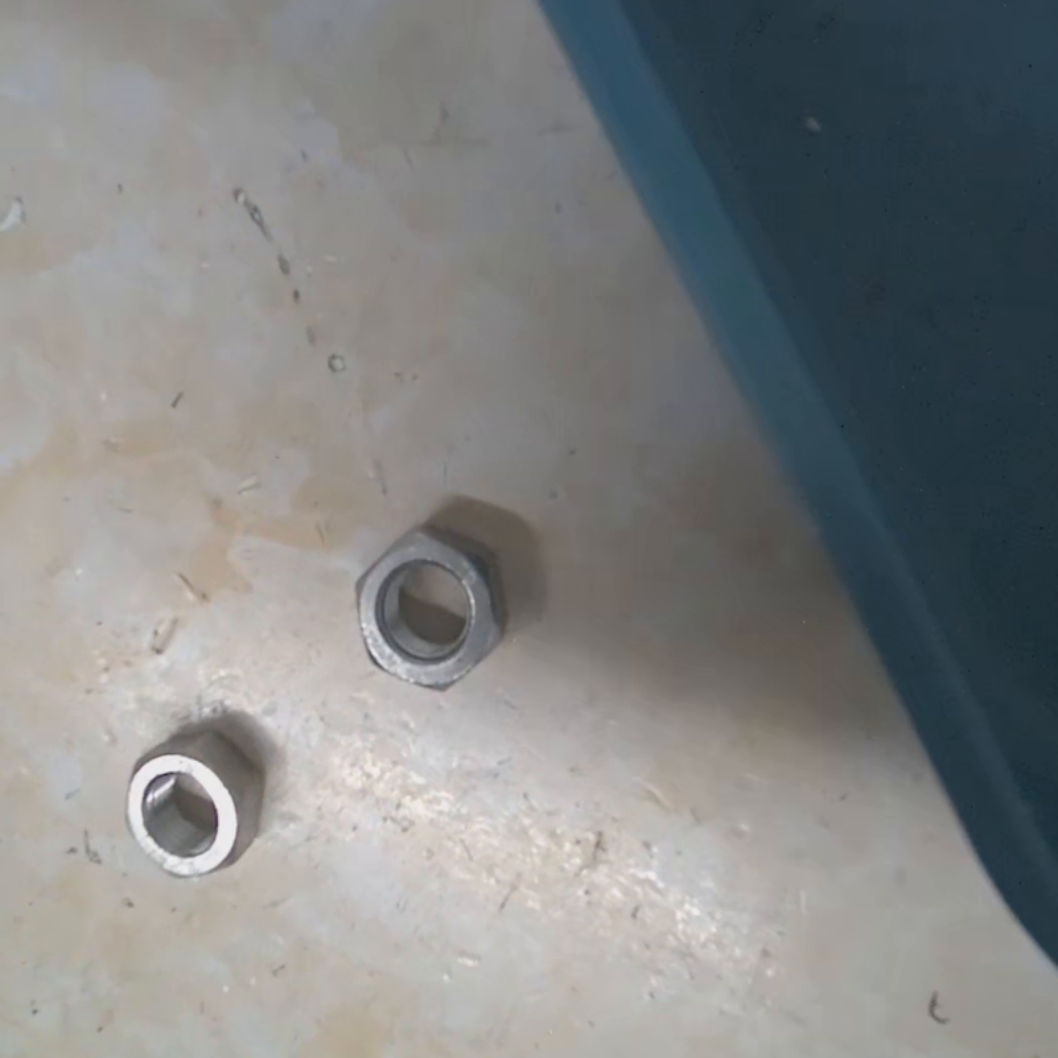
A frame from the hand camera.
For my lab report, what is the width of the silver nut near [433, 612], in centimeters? Approx. 2.7 centimeters
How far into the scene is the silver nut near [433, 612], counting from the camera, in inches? Approx. 6.4 inches
